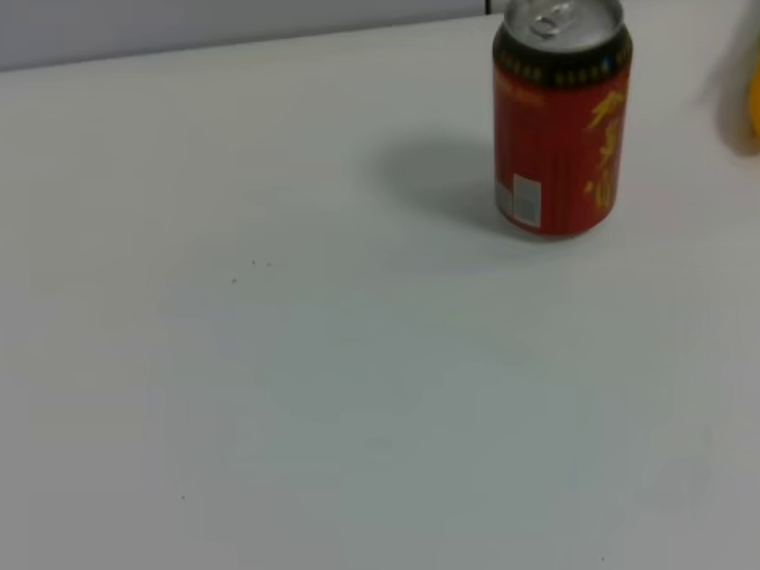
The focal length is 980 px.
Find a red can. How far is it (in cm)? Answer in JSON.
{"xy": [559, 110], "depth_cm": 43.8}
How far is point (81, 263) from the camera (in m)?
0.51
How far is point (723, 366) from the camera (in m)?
0.45
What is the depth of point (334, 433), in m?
0.43
